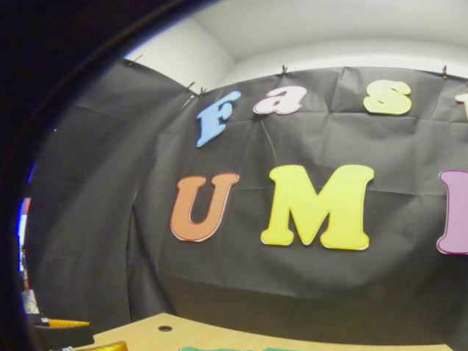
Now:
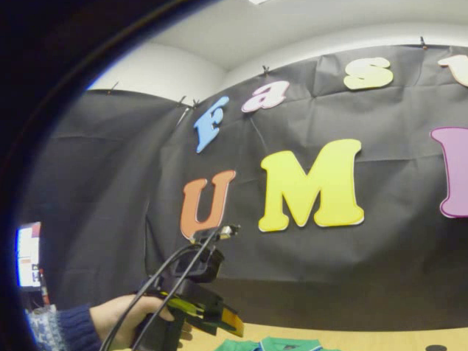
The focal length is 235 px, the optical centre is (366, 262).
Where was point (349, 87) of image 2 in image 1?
[368, 109]
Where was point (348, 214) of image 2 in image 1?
[354, 240]
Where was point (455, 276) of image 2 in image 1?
[440, 301]
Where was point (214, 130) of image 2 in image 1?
[220, 126]
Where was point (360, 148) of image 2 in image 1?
[373, 177]
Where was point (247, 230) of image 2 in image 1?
[247, 240]
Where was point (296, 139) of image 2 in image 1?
[309, 155]
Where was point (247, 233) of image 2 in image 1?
[247, 243]
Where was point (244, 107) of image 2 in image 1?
[256, 107]
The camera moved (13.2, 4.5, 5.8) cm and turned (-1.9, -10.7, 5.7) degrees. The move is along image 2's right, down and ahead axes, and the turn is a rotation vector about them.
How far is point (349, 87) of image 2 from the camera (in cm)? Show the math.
Match in image 1: (368, 109)
Lens distortion: too large to triangulate
Estimated depth ≈ 64.7 cm
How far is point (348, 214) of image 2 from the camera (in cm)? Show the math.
Match in image 1: (354, 240)
Lens distortion: too large to triangulate
Estimated depth ≈ 62.3 cm
